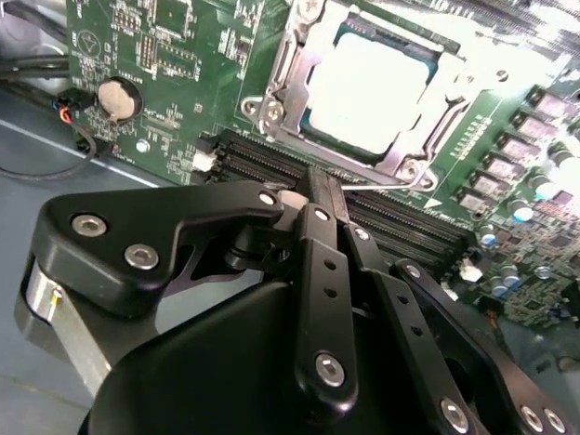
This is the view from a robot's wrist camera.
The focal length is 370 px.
From the camera's point of view, which is nearer: pixel <453, 189> or pixel <46, 304>? Reply in plain English.

Should be pixel <46, 304>.

Measure pixel <129, 210> to pixel <46, 304>, straight line. Reply in plain English.

Straight line: 2.4 cm.

Find the distance between pixel <518, 24> and the camera. Reply in plain English.

13.4 cm.

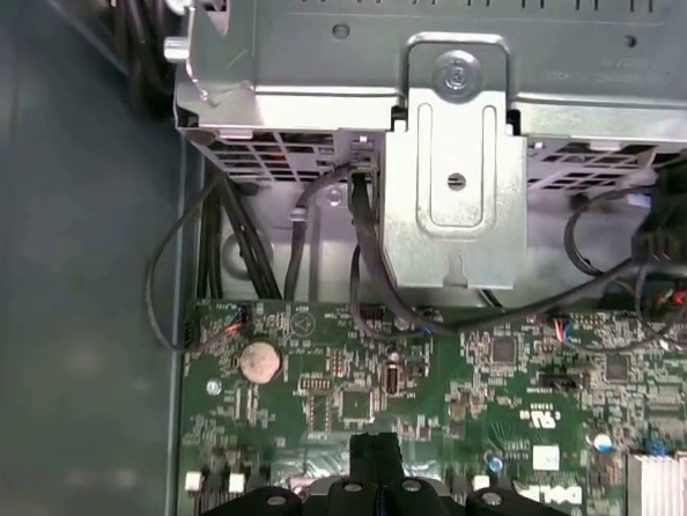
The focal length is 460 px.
From the camera's point of view, which is nearer: pixel <487, 96> or pixel <346, 365>? Reply in plain English.

Should be pixel <487, 96>.

Measure pixel <182, 413> to pixel <346, 365>, straight line. Reply in plain English.

Straight line: 8.7 cm.

Find the distance between pixel <322, 393> and the camera. Reply in plain English.

23.1 cm.

